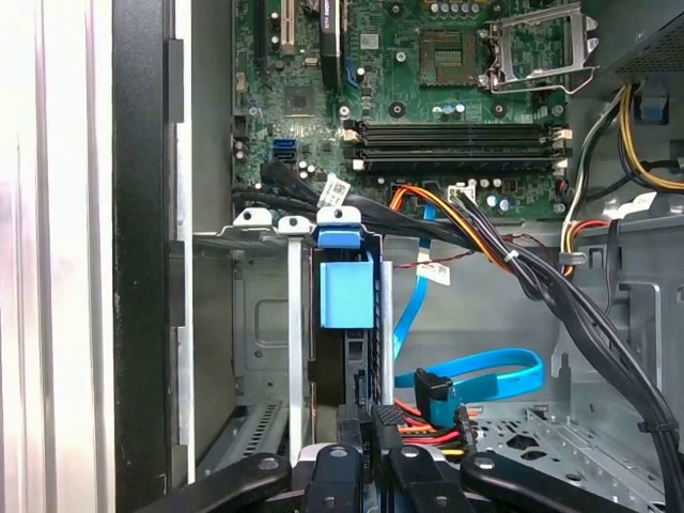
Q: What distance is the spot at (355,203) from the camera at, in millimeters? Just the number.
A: 241
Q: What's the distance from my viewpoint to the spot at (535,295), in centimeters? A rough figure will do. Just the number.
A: 25
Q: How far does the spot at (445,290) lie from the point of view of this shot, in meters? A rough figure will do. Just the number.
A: 0.33
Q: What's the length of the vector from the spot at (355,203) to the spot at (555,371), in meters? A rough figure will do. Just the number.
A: 0.17
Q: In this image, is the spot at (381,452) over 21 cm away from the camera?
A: Nope.
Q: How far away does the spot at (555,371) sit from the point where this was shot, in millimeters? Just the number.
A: 266
